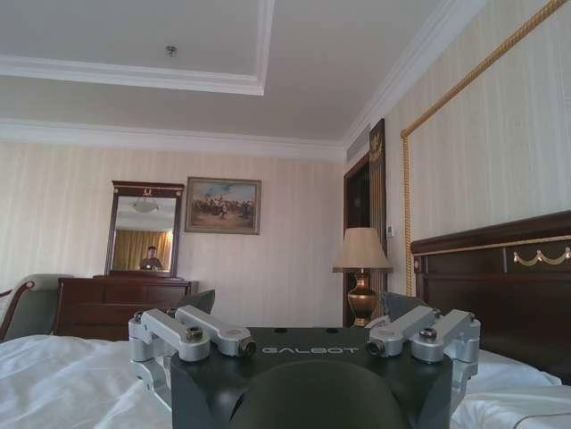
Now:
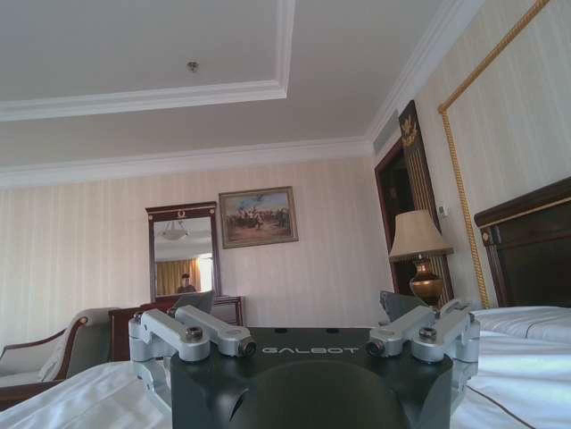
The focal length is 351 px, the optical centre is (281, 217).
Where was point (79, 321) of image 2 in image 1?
[25, 285]
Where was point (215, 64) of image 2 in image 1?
[194, 52]
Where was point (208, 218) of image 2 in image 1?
[174, 200]
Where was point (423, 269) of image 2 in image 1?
[362, 283]
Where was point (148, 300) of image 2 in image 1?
[102, 272]
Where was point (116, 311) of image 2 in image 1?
[66, 279]
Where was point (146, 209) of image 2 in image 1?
[113, 182]
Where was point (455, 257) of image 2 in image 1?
[393, 277]
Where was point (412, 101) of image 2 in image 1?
[382, 119]
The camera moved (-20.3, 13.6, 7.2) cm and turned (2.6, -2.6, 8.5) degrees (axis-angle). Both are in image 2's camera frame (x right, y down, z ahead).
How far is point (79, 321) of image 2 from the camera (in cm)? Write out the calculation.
In image 1: (25, 285)
Lens distortion: small
Without the rotation = (25, 285) rotated by (-2.6, 2.6, -8.5) degrees = (59, 335)
Parallax in x = 59 - 79 = -20 px
Pixels from centre = 59 - 281 = -222 px
Depth = (focal length * move right - pixels from centre * move ahead) / parallax = (351 * (-20.3) - (-222) * 7.2) / (-20) = (-7125.3 - (-1598.4)) / (-20) = -5526.9 / (-20) = 276.3 cm
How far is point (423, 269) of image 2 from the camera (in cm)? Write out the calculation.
In image 1: (362, 283)
Lens distortion: small
Without the rotation = (362, 283) rotated by (-2.6, 2.6, -8.5) degrees = (390, 286)
Parallax in x = 390 - 423 = -33 px
Pixels from centre = 390 - 281 = 109 px
Depth = (focal length * move right - pixels from centre * move ahead) / parallax = (351 * (-20.3) - 109 * 7.2) / (-33) = (-7125.3 - 784.8) / (-33) = -7910.1 / (-33) = 239.7 cm
